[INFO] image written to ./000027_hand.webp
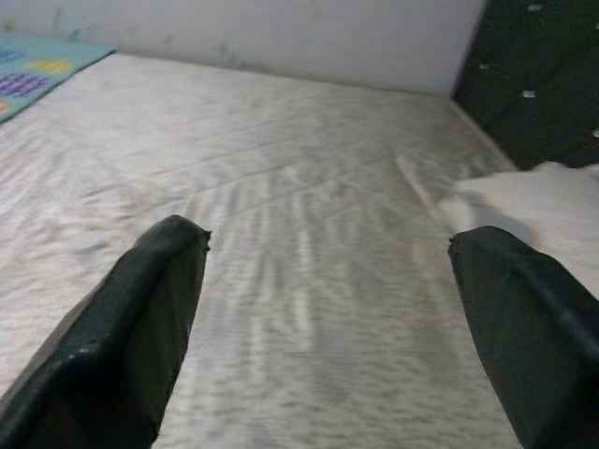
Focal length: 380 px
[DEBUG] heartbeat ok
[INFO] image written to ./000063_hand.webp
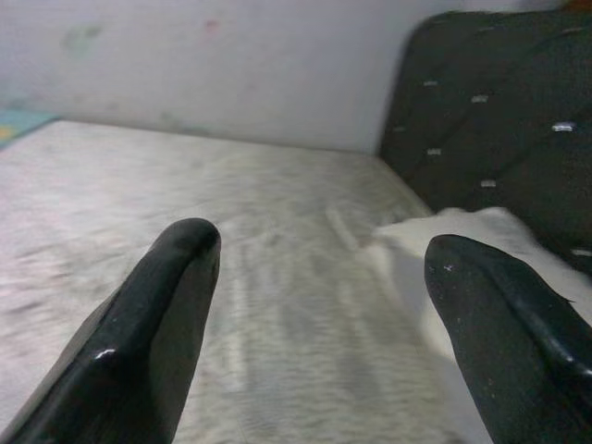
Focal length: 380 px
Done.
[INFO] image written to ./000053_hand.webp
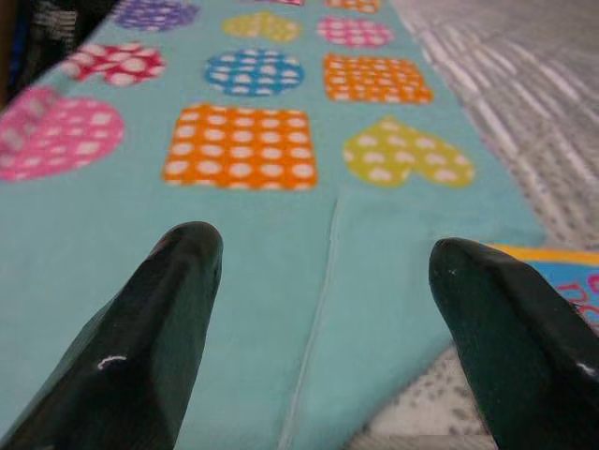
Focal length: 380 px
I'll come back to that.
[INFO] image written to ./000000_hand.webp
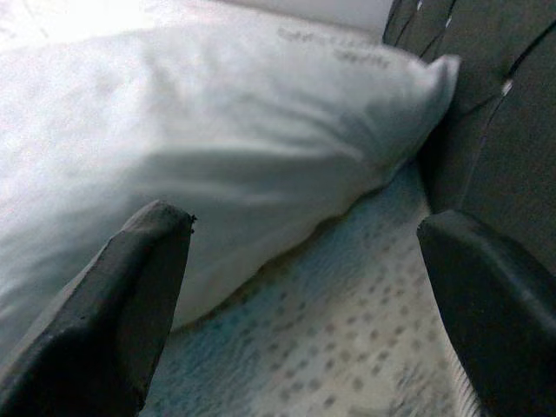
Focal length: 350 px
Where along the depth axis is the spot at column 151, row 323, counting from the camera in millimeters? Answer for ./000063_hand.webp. 62 millimeters
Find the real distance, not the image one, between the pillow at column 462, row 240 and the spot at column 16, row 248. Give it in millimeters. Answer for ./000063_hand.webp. 795 millimeters
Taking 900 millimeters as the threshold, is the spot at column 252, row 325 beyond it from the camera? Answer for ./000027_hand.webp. Nope
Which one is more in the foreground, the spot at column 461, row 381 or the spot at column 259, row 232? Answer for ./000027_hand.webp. The spot at column 461, row 381
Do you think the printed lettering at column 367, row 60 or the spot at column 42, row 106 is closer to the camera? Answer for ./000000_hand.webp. The spot at column 42, row 106
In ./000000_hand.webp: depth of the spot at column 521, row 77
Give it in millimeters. 308 millimeters
